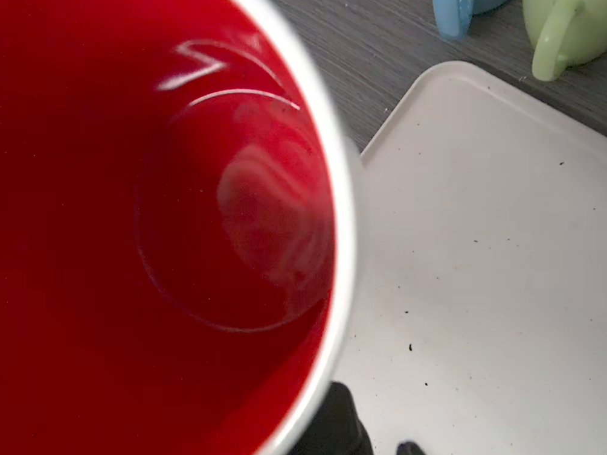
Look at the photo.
Question: what depth is the spot at pixel (496, 345) at
Measure in meters.
Answer: 0.298 m

Question: How far does the camera sit from the spot at pixel (493, 236) in meters?
Answer: 0.314 m

Question: How far away does the spot at pixel (360, 382) sit from the point where this was shot in meters?
Answer: 0.332 m

Question: Is the spot at pixel (494, 277) more distant from the camera than 0.5 m? Answer yes or no.
Answer: no

